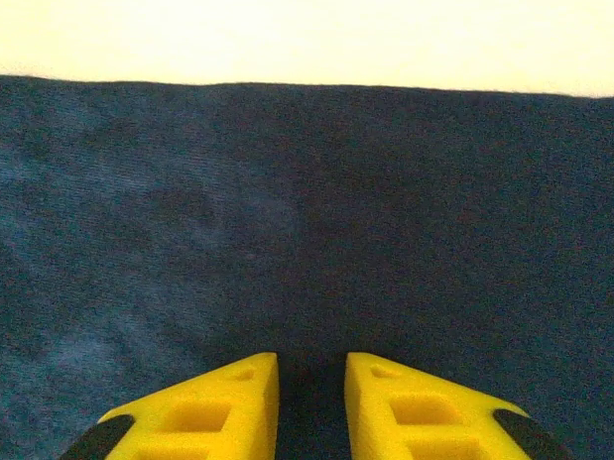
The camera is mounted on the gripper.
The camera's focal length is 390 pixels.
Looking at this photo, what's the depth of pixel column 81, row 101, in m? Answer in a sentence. Measured from the camera, pixel column 81, row 101 is 0.091 metres away.
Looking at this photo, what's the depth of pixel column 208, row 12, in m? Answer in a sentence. Measured from the camera, pixel column 208, row 12 is 0.094 metres away.
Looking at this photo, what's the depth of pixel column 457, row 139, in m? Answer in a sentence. Measured from the camera, pixel column 457, row 139 is 0.090 metres away.
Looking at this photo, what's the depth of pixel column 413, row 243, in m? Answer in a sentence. Measured from the camera, pixel column 413, row 243 is 0.091 metres away.
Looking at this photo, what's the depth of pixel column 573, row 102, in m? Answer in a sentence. Measured from the camera, pixel column 573, row 102 is 0.087 metres away.
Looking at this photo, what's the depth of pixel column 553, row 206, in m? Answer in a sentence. Measured from the camera, pixel column 553, row 206 is 0.088 metres away.
